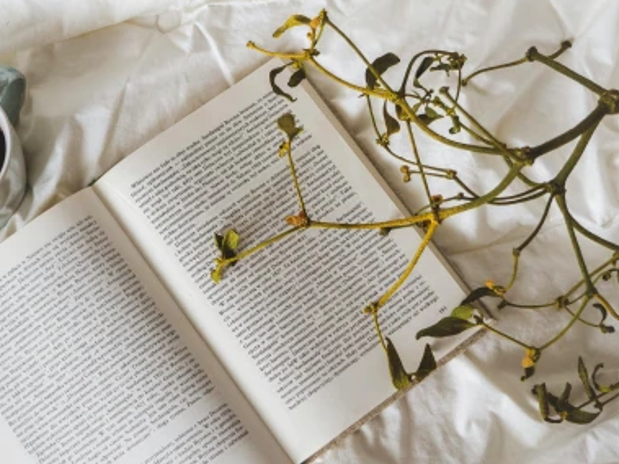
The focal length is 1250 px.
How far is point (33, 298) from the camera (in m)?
0.731
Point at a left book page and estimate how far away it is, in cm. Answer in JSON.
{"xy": [90, 402], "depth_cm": 72.2}
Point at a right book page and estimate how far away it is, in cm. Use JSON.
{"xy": [291, 278], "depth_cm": 74.2}
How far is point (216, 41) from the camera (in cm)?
78.2
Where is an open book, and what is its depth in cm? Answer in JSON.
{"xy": [172, 345], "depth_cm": 72.7}
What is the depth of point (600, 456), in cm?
72.1
